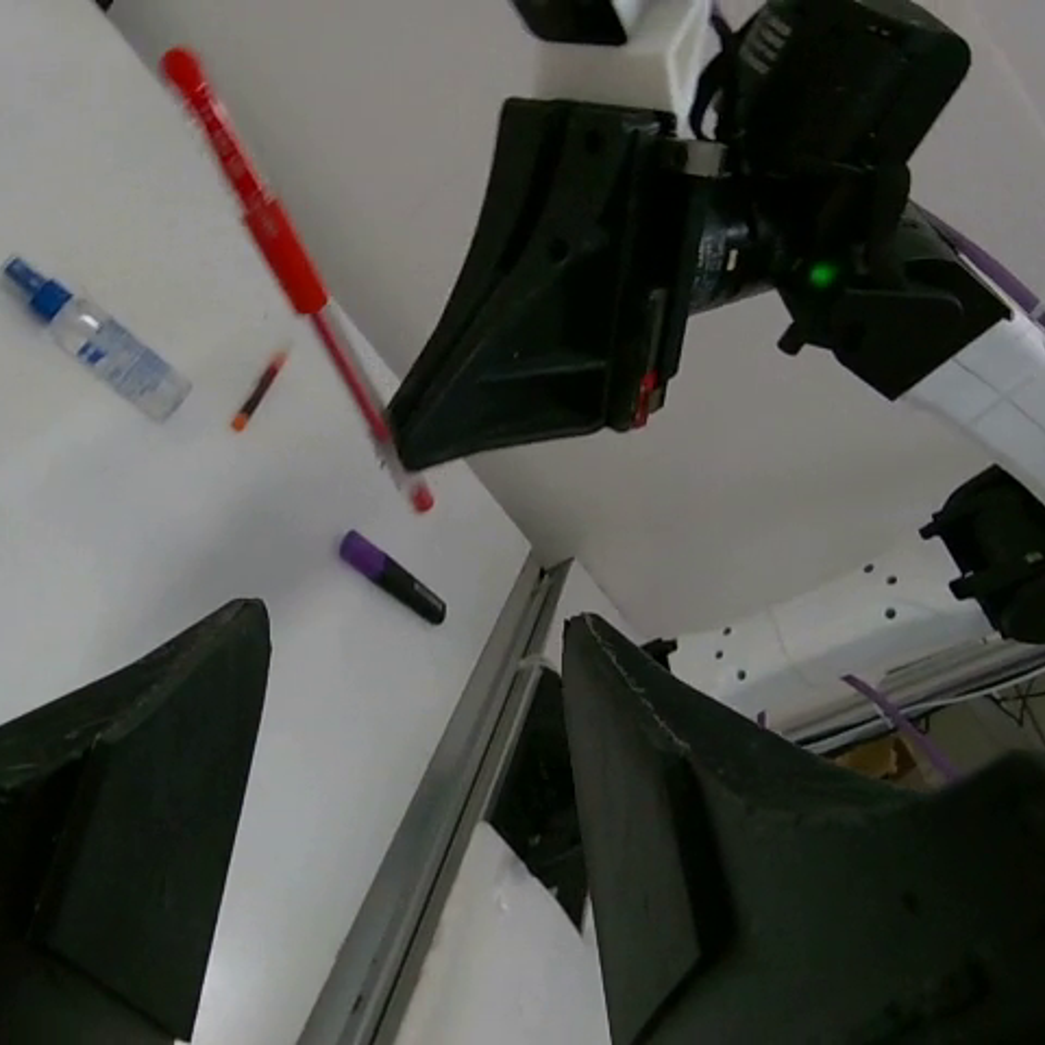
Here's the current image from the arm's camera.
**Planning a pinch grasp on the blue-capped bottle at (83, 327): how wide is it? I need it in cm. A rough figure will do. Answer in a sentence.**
A grasp on the blue-capped bottle at (83, 327) requires a jaw opening of about 3 centimetres.

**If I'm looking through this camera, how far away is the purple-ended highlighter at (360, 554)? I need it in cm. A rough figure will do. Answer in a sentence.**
The camera sees the purple-ended highlighter at (360, 554) at a depth of 64 centimetres.

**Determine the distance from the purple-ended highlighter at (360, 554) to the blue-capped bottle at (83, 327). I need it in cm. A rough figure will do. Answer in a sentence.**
The purple-ended highlighter at (360, 554) and the blue-capped bottle at (83, 327) sit about 24 centimetres from each other.

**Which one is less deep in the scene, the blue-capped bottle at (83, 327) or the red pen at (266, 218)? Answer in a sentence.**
Looking at the blue-capped bottle at (83, 327) and the red pen at (266, 218), the camera sits closer to the red pen.

